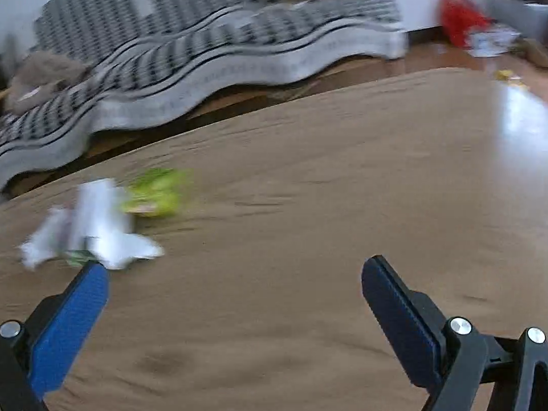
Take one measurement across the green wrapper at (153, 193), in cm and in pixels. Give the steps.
True size ≈ 5.7 cm
Endpoints: (152, 218), (156, 168)
Apparent size = √((156 − 152)² + (218 − 168)²) = 50 px
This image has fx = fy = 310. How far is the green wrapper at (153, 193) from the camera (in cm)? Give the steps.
Distance from the camera = focal length × true size ÷ apparent size = 310 × 5.7 ÷ 50 = 35.3 cm
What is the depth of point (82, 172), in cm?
51.9
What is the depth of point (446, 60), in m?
1.470
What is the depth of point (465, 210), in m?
0.234
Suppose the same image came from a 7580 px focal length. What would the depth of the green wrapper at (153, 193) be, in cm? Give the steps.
Distance from the camera = focal length × true size ÷ apparent size = 7580 × 5.7 ÷ 50 = 864.1 cm
